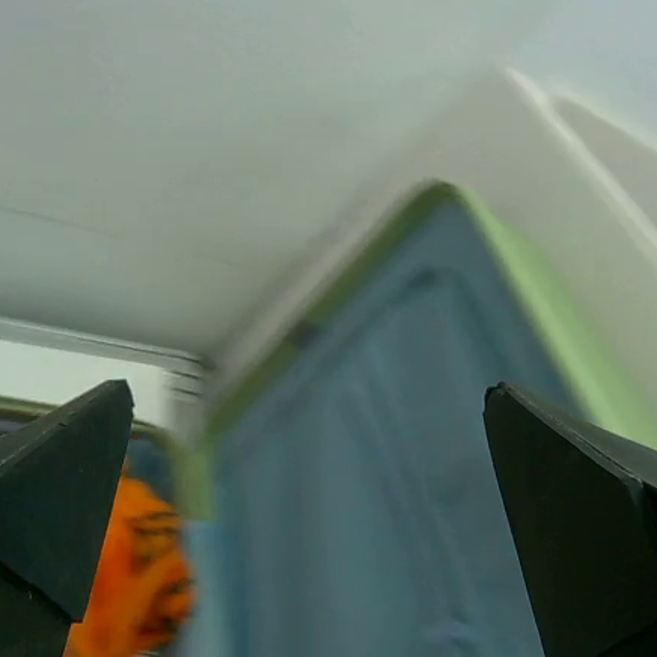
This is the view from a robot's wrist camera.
sensor-to-raised lid seen at (397,461) distance = 42.7 cm.
the raised lid seen at (397,461) lateral side relative to the gripper = Right.
